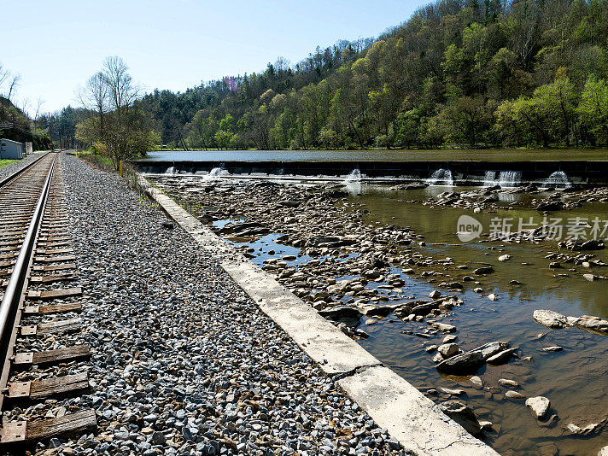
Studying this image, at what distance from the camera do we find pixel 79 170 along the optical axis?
30725 mm

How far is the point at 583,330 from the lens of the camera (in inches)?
216

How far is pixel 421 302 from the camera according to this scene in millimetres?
6449

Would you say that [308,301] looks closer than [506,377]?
No

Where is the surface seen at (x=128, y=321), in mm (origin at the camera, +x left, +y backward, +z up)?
(1970, -4559, -1051)

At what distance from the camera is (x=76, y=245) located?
794 cm

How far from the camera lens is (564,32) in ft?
211

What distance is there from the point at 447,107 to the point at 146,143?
45.7 meters

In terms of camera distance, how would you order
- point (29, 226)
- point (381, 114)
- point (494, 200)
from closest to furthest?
point (29, 226)
point (494, 200)
point (381, 114)

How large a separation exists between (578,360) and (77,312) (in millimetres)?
5884

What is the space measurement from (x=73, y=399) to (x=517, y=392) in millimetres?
4074

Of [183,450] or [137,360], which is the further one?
[137,360]

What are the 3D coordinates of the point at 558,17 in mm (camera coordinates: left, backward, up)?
(-43456, -69286, 35995)

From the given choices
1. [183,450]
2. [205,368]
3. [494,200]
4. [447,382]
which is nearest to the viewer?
[183,450]

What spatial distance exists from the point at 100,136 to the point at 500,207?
40331 mm

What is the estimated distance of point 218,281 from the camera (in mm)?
6343

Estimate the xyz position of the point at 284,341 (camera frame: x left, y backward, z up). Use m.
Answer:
(0.21, -4.34, -1.21)

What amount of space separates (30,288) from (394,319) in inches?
199

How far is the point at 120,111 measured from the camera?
1772 inches

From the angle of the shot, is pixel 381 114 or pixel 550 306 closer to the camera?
pixel 550 306

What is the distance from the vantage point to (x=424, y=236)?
11578mm

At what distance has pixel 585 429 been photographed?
357 cm

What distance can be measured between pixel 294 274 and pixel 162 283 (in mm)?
2680
